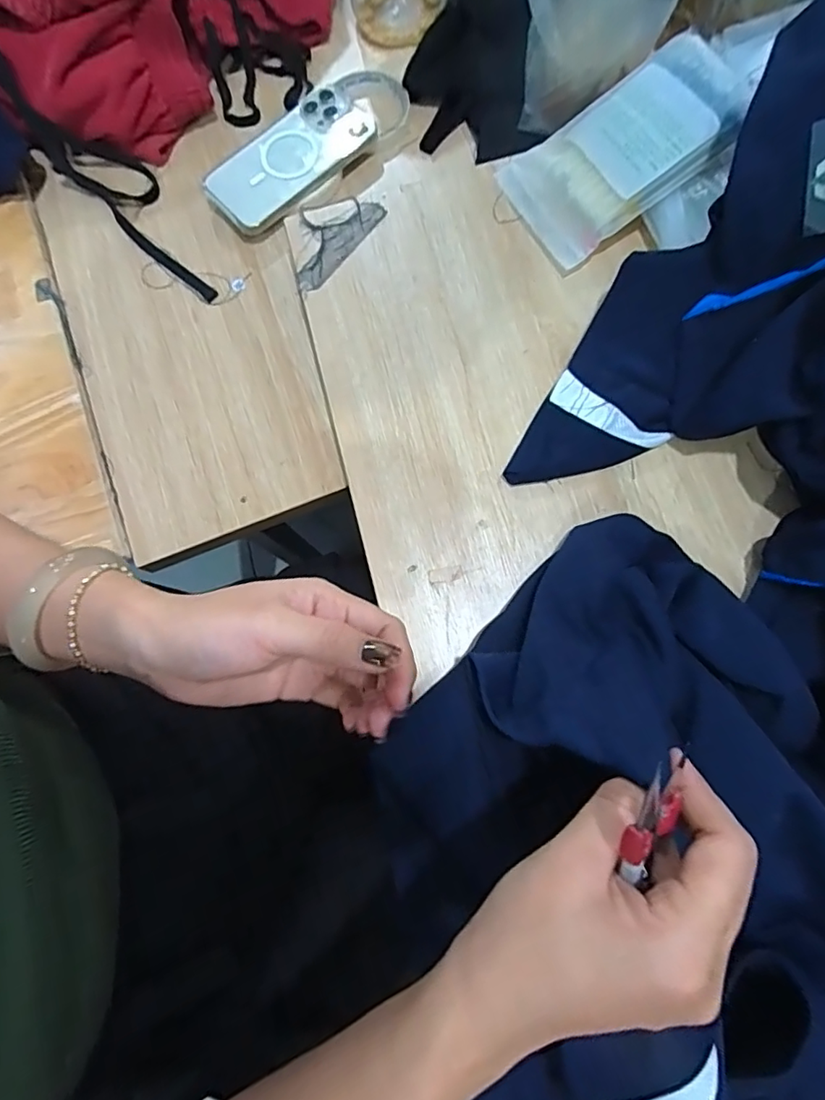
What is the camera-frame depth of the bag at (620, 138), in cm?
42.8
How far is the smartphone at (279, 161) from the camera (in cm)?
51.0
